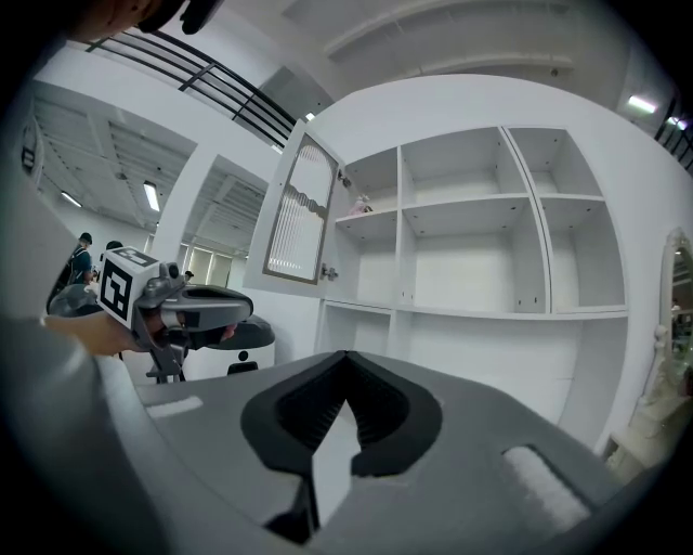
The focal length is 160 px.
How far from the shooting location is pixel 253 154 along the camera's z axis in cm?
131.8

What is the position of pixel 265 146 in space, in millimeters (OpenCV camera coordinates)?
(-885, -1389, 1404)

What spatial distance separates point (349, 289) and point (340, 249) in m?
0.185

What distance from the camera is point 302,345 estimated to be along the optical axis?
3.094ft

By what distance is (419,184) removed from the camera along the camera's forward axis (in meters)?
0.703

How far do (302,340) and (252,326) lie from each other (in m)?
0.322

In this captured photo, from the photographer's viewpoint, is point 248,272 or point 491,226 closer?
point 248,272

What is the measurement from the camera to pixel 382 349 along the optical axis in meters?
0.675

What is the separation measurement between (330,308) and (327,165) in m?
0.587

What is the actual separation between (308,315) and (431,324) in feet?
2.247

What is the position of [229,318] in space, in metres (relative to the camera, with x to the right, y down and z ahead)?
(-0.134, 0.050, 0.159)

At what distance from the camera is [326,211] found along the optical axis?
2.000 feet

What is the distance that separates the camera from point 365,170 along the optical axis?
716mm

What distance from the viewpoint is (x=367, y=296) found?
75.5 centimetres

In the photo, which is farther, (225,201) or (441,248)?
(225,201)

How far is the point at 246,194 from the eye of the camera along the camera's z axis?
1.852 meters

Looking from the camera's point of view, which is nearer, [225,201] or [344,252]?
[344,252]

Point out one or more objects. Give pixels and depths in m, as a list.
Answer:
- door (297, 211): 0.505 m
